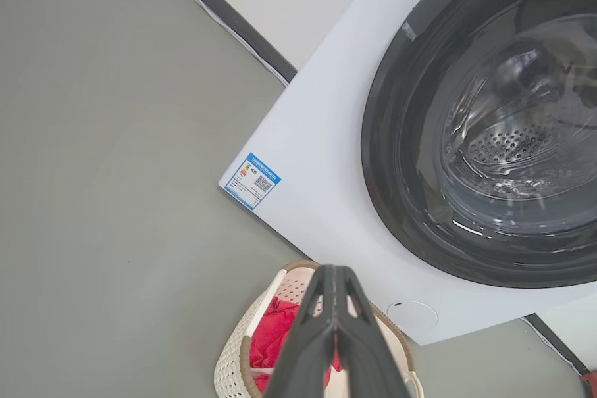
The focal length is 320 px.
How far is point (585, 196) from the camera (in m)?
0.460
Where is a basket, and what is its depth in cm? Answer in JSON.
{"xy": [239, 393], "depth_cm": 38.4}
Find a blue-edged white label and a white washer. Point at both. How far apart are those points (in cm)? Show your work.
Blue-edged white label: pixel (253, 181), depth: about 58.0 cm
White washer: pixel (295, 175), depth: about 54.3 cm
Offset in the image plane: about 8.0 cm
Depth offset = 58.0 - 54.3 = 3.7 cm
Straight-line distance = sqrt(offset in the image plane^2 + depth offset^2) = sqrt(8.0^2 + 3.7^2) = 8.8 cm
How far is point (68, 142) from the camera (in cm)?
49.1
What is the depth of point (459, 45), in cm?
34.7
